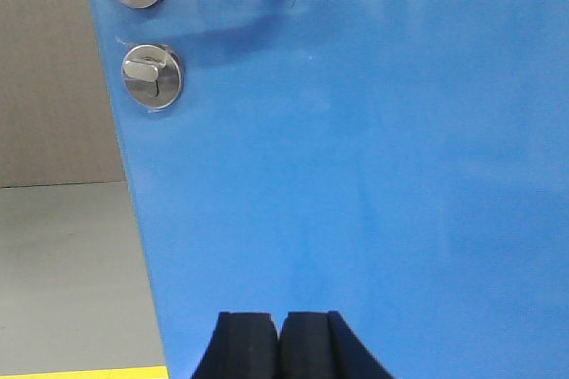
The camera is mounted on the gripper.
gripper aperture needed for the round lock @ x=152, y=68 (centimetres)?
4.8 cm

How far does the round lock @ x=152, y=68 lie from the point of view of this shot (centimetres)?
38.5 cm

